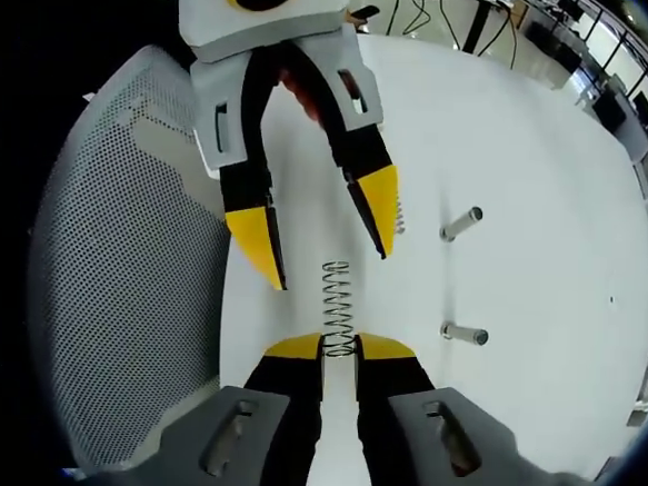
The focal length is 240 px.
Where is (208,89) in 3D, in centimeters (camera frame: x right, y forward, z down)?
(-5.8, 8.7, -7.4)

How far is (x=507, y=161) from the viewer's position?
223 mm

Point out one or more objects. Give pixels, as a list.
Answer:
- spring [338,291]
- grey mesh chair [132,248]

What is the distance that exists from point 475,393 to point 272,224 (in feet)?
0.779

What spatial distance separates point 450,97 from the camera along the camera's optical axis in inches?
10.00

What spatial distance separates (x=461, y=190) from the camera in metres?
0.216

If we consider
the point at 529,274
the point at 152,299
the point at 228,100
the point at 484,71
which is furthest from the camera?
the point at 484,71

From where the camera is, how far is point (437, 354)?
17.6 cm

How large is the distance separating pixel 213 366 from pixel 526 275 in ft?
1.170

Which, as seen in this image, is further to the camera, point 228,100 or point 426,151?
point 426,151

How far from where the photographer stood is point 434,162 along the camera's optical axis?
0.226 m

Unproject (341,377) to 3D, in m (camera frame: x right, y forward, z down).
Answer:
(0.014, 0.178, 0.115)

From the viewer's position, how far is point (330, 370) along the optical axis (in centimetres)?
18.1

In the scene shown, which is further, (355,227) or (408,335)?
(355,227)

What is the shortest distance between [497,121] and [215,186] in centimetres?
38.8

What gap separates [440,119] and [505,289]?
0.709ft

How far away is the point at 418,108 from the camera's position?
0.816 feet

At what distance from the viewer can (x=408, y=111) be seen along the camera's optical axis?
247 mm
